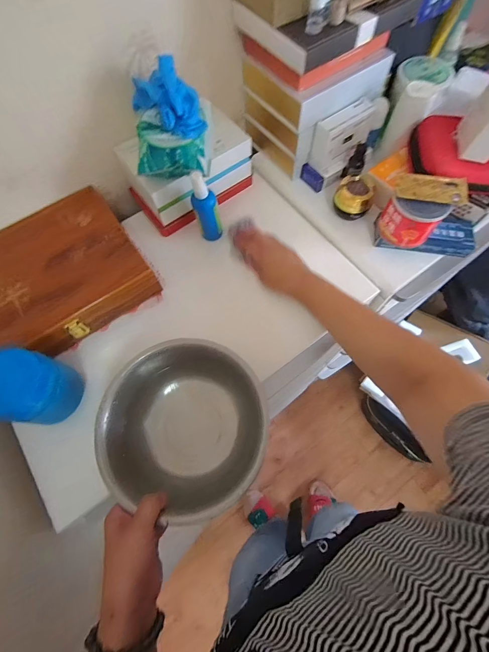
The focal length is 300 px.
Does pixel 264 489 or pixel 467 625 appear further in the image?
pixel 264 489

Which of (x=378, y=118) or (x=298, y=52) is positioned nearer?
(x=298, y=52)

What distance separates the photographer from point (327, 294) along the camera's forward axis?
17.13 inches

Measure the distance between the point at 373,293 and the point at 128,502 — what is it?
47.0 centimetres

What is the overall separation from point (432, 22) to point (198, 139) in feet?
1.614

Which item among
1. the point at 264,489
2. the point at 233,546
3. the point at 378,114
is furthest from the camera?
the point at 264,489

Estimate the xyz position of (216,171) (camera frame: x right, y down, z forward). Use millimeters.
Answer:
(-48, -264, 516)

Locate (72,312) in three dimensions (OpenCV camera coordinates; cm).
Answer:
(-24.9, -2.0, 43.8)

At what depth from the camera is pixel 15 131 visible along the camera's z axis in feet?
1.386

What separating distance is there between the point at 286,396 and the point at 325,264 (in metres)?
0.667

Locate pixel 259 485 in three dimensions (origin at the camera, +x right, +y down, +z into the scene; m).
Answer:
(0.063, 0.680, 1.293)

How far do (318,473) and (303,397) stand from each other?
0.318 metres

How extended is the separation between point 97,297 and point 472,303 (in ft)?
3.953

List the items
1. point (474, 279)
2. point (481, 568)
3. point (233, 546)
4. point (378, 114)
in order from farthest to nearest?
1. point (233, 546)
2. point (474, 279)
3. point (378, 114)
4. point (481, 568)

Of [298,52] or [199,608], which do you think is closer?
[298,52]

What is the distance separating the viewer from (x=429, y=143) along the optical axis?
481 mm

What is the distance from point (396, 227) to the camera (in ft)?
1.566

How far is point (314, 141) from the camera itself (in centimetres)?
53.1

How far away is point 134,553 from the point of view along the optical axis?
0.972 ft

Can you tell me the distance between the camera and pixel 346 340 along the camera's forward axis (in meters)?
0.423

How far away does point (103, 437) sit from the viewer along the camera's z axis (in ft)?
1.206

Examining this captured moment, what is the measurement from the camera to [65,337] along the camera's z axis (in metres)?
0.451

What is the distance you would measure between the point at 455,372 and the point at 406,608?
23.2 cm
